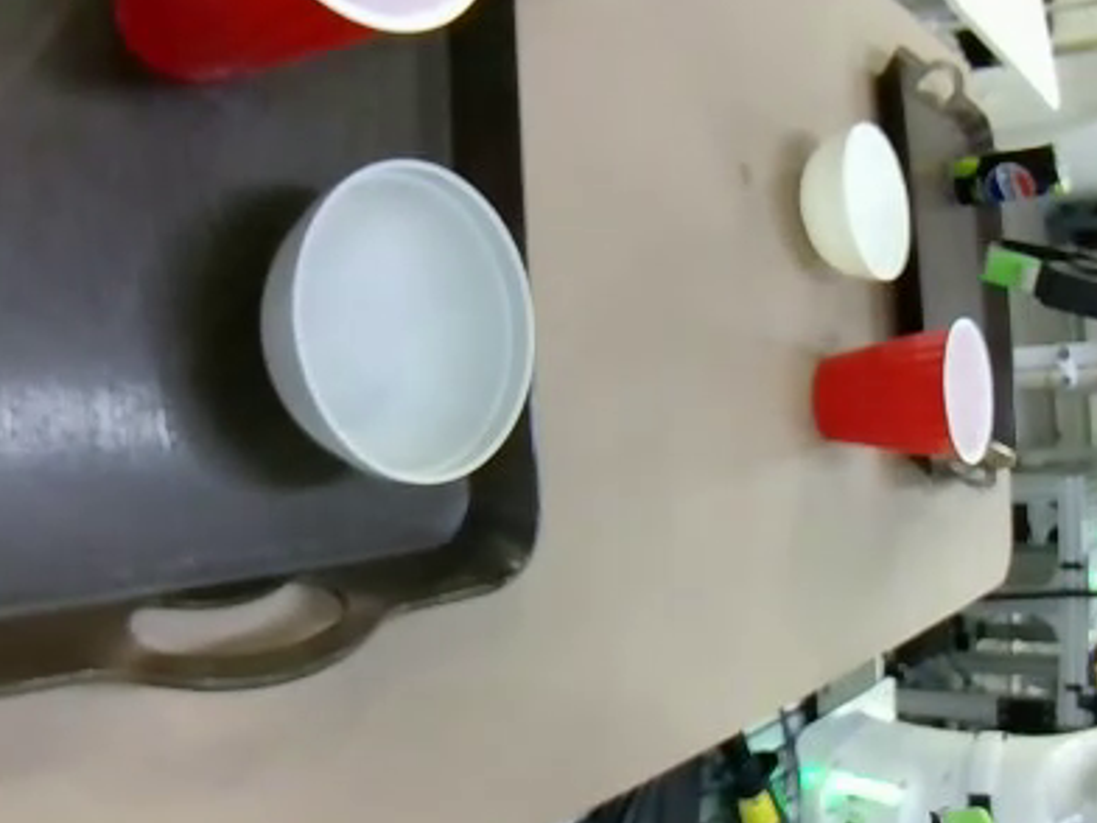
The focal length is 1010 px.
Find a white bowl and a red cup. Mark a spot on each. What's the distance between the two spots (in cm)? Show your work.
White bowl: pixel (398, 300), depth ≈ 38.7 cm
Red cup: pixel (913, 396), depth ≈ 62.9 cm
Gap in the image plane ≈ 28.1 cm
Depth gap = 62.9 - 38.7 = 24.2 cm
Straight-line distance = √(gap in the image plane² + depth gap²) = √(28.1² + 24.2²) = 37.1 cm
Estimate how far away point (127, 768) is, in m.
0.320
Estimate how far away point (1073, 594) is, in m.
2.154
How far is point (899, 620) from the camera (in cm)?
85.3
